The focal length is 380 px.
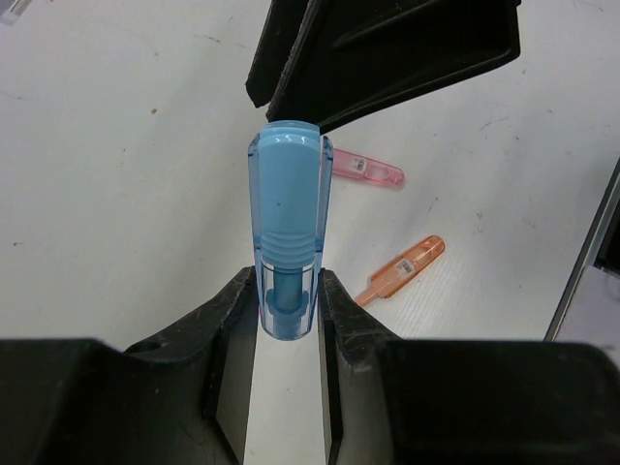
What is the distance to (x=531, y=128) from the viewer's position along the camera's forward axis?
417mm

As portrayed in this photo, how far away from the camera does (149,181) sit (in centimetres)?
41.5

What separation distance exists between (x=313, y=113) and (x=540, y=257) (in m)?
0.36

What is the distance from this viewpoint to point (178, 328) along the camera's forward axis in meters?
0.09

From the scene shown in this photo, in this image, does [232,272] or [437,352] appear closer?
[437,352]

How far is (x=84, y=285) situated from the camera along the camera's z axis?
15.57 inches

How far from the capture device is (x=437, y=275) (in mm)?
389

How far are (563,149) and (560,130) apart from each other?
2.3 cm

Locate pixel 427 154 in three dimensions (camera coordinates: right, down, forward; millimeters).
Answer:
(136, -89, 414)

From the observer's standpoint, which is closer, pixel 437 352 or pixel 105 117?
pixel 437 352

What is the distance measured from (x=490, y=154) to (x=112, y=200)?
1.362 ft

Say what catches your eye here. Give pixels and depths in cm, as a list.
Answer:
- stubby translucent blue plastic marker (288, 203): 12.7 cm

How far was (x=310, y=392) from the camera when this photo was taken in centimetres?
37.1

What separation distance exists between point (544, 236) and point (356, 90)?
0.36m

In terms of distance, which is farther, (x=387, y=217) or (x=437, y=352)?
(x=387, y=217)

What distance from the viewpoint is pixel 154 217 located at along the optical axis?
16.05 inches

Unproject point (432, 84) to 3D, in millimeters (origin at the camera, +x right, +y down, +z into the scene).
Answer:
(43, -50, 125)

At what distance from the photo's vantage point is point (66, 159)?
0.42 metres
